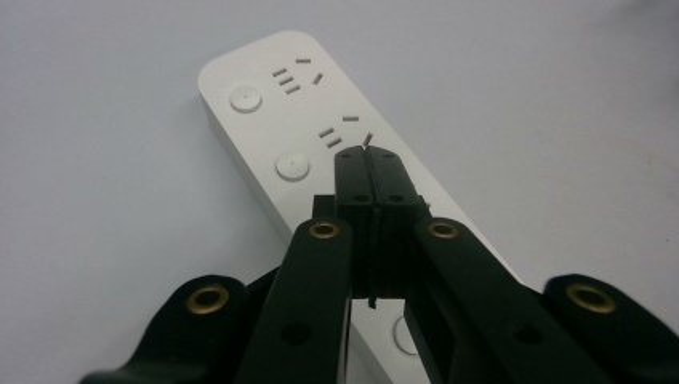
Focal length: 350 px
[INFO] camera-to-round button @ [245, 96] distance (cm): 16.7
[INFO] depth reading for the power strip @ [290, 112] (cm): 16.8
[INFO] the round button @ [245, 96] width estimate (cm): 1.4
